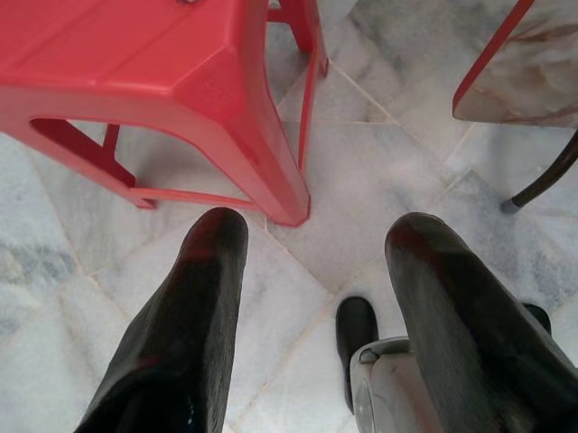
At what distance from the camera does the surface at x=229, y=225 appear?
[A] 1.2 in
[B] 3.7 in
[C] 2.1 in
B
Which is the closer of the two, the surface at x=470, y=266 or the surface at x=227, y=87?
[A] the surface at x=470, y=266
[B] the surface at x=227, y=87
A
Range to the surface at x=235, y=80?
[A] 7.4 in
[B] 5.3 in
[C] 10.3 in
C
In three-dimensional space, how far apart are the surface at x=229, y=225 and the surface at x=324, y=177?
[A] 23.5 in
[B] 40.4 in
A
